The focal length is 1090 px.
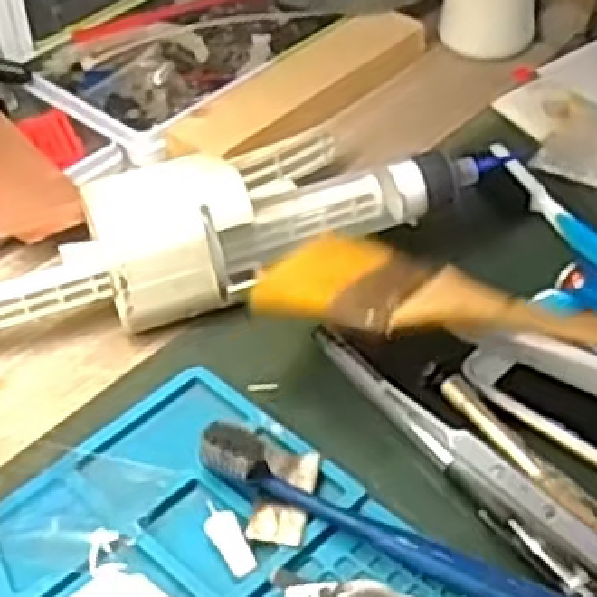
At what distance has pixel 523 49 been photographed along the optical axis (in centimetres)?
58.9

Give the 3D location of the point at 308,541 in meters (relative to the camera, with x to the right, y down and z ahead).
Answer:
(0.003, 0.080, 0.356)

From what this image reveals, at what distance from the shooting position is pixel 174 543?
14.01 inches

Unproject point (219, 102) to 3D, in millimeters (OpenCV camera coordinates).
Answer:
(-37, -92, 526)

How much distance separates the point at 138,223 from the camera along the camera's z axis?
41.2 centimetres

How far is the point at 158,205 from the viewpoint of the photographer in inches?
16.27

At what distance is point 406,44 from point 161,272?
0.23 m

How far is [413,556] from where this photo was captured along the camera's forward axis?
0.35 m

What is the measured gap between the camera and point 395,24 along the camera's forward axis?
0.57 metres

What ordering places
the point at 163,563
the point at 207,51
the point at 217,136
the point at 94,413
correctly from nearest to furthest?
the point at 163,563 < the point at 94,413 < the point at 217,136 < the point at 207,51

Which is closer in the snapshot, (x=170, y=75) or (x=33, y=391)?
(x=33, y=391)

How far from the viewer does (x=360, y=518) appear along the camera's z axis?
1.193 ft

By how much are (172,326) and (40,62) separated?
0.18 m

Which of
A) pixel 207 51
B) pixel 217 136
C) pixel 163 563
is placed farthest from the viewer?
pixel 207 51

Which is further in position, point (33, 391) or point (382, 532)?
point (33, 391)

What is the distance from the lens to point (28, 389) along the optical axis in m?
0.42

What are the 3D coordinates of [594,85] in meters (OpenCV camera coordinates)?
(0.144, -0.103, 0.541)

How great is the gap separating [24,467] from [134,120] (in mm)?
204

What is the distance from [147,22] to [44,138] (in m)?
0.11

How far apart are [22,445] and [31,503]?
33 millimetres

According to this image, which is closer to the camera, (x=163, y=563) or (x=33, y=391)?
(x=163, y=563)

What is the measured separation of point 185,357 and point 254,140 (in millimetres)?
133

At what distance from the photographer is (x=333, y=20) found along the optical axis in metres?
0.58
